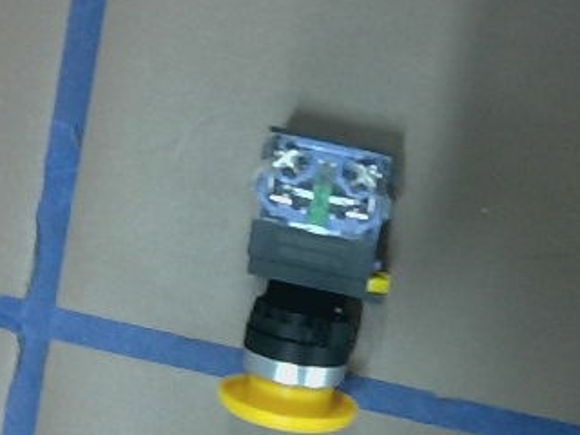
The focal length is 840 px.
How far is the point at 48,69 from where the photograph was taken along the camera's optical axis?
0.254 meters

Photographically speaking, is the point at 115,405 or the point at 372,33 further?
the point at 115,405

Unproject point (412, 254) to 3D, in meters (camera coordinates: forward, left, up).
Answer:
(0.246, -0.036, -0.011)

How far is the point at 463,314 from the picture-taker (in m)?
0.246

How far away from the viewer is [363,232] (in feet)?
0.717

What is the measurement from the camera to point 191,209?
25.3 cm

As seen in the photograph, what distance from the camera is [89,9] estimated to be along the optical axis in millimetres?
250

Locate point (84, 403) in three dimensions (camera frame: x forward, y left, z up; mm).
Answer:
(264, 62, -56)

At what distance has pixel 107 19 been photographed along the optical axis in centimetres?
25.0

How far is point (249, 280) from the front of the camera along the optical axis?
0.254 metres

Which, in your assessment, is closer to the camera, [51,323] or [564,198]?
[564,198]

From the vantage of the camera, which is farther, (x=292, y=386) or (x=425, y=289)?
(x=425, y=289)

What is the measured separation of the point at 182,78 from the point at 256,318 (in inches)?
2.90

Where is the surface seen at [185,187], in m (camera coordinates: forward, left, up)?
(0.253, 0.030, 0.009)

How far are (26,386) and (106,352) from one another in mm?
27

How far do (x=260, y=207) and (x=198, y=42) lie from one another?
0.187 ft

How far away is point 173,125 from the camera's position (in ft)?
0.824

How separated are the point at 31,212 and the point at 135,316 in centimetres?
4.3

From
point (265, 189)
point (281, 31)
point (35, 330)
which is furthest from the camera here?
point (35, 330)

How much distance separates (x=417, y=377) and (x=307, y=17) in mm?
111

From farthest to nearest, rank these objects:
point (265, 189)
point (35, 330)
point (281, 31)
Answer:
point (35, 330), point (281, 31), point (265, 189)

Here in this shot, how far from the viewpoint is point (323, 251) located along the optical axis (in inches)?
8.62
